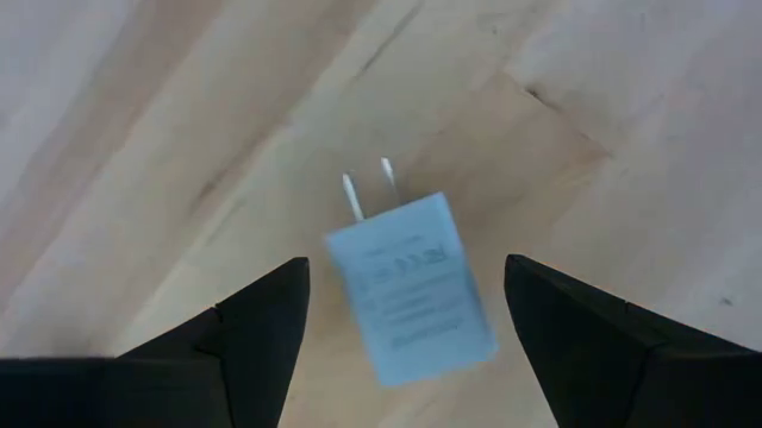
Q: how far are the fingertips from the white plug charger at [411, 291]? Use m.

0.005 m.

